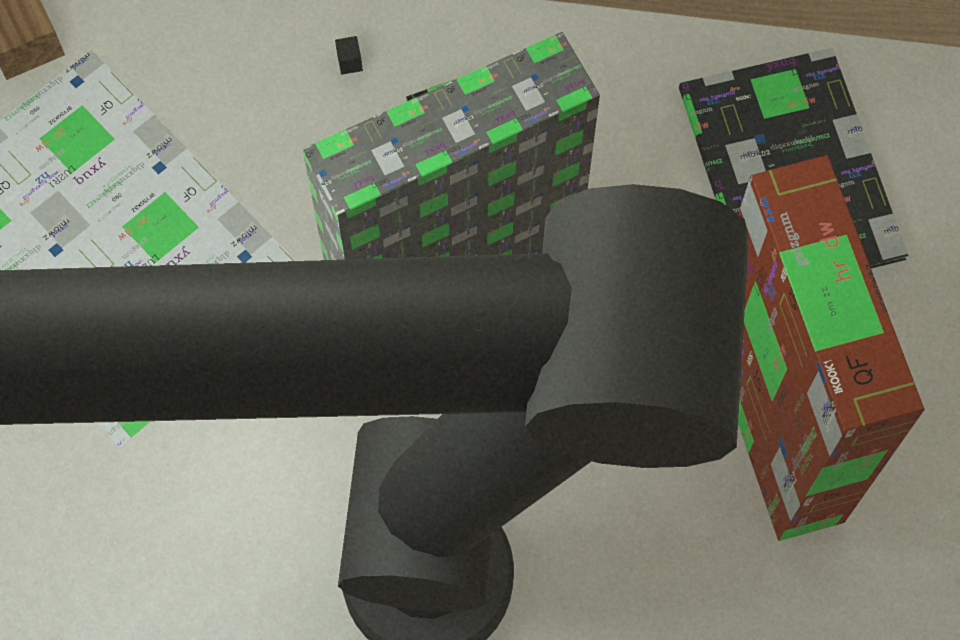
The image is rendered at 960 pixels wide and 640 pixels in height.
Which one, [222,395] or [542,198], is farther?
[542,198]

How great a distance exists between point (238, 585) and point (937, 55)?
75.1 cm

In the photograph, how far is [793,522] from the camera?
1.462 metres

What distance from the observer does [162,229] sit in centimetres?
160.7

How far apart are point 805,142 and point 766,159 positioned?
0.037 metres

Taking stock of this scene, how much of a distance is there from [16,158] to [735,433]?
0.901m

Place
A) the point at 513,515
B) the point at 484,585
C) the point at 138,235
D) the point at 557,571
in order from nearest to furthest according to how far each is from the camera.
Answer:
the point at 513,515, the point at 484,585, the point at 557,571, the point at 138,235

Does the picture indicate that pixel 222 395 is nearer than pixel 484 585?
Yes

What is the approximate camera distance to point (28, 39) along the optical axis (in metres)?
1.620

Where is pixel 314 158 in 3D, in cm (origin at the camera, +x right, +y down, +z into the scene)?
(-11.2, -11.0, 130.1)

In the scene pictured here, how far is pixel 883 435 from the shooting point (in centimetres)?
128.1

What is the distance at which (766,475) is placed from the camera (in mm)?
1494

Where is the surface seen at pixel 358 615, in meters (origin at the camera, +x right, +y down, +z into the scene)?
(-0.092, 0.225, 1.457)

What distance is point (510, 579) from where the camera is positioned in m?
1.469

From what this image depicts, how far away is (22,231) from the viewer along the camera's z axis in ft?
5.270

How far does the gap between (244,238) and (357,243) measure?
283mm

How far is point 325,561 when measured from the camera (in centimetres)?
150.8
